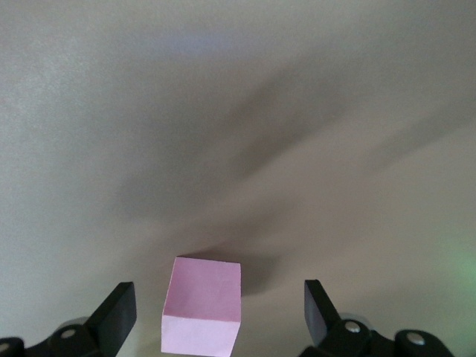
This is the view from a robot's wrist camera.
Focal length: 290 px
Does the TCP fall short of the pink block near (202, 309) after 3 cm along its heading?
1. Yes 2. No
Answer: 1
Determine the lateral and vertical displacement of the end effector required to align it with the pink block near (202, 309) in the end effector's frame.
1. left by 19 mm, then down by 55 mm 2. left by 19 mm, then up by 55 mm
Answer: 1
